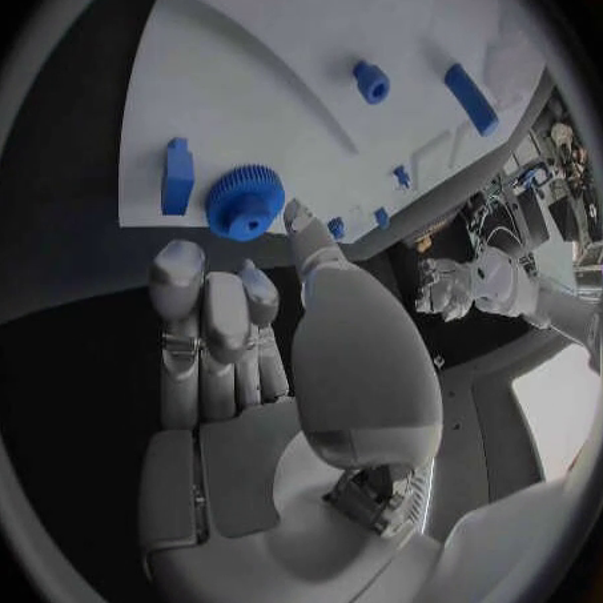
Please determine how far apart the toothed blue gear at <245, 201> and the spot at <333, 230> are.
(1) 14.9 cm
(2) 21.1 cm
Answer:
1
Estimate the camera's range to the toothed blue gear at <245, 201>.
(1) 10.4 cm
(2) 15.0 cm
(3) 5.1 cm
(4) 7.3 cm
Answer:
1
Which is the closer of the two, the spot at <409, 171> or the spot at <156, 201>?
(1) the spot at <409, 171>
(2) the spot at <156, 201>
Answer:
2
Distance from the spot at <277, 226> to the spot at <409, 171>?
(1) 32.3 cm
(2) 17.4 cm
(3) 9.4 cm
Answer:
2
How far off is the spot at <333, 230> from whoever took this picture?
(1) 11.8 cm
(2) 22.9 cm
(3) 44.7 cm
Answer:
2
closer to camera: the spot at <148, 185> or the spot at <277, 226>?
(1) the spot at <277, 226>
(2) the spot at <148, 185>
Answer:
2
